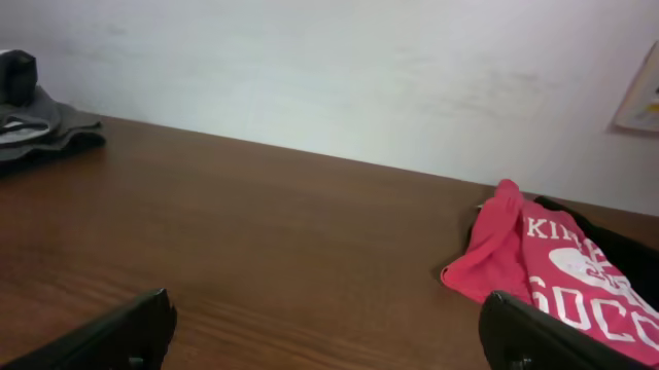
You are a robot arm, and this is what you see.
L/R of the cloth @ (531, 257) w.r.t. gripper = right
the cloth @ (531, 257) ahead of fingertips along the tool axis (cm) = 22.7
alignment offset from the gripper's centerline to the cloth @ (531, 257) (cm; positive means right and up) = [22.3, -15.3]
